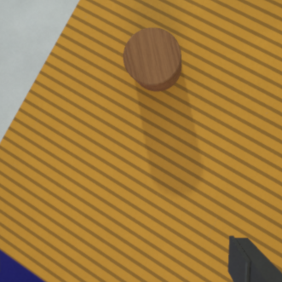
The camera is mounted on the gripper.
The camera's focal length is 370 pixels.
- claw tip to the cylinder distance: 5.6 inches
